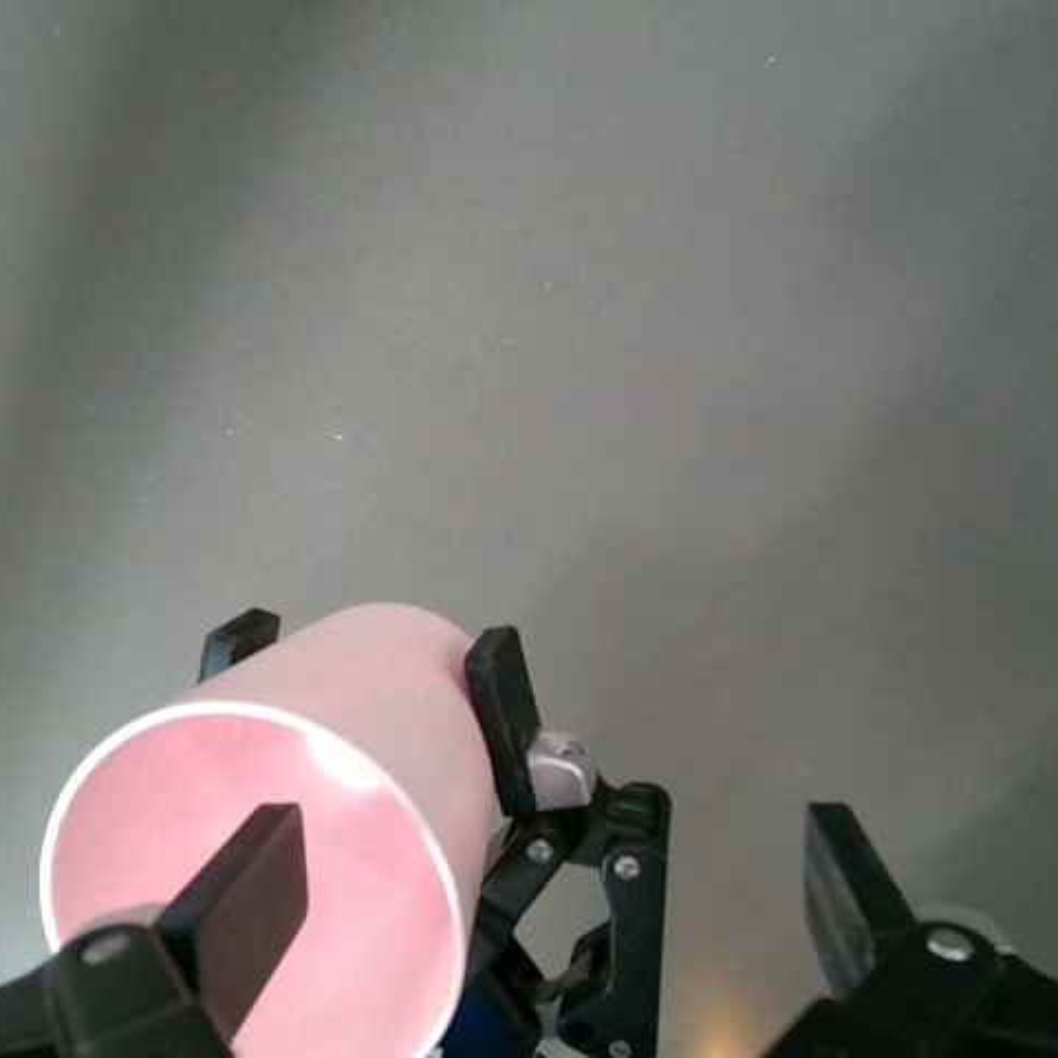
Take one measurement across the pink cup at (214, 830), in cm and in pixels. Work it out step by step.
True size ≈ 10.3 cm
Edge pixels: (47, 830), (488, 830)
Apparent size = 488 - 47 = 441 px
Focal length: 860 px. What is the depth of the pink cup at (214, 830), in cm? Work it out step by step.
Depth = focal length · true size / apparent size = 860 · 10.3 / 441 = 20.1 cm
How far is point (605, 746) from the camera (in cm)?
64.6
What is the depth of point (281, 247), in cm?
50.5
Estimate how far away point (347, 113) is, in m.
0.46
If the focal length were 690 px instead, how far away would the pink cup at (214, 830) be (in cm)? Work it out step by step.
Depth = focal length · true size / apparent size = 690 · 10.3 / 441 = 16.1 cm
